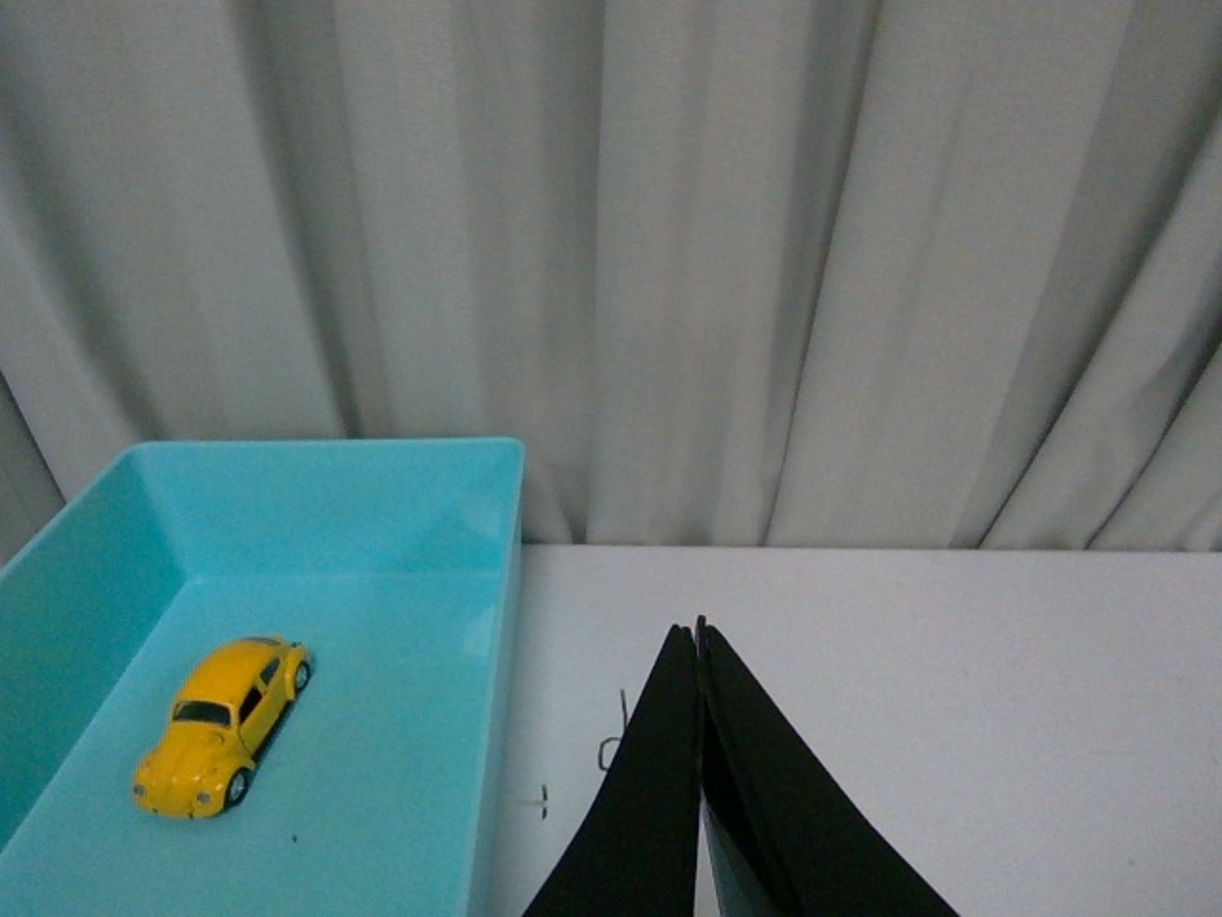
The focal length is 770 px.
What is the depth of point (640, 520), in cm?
53.7
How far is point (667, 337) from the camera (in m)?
0.445
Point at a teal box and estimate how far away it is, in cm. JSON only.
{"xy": [384, 797], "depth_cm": 37.2}
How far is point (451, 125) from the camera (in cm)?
37.4
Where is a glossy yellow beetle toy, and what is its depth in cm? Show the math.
Position in the image: (226, 711)
Opposite edges: (174, 700), (262, 749)
Apparent size = √((262 - 174)² + (749 - 700)²) = 101 px
Actual size ≈ 4.9 cm
Depth = focal length · actual size / apparent size = 770 · 4.9 / 101 = 37.4 cm
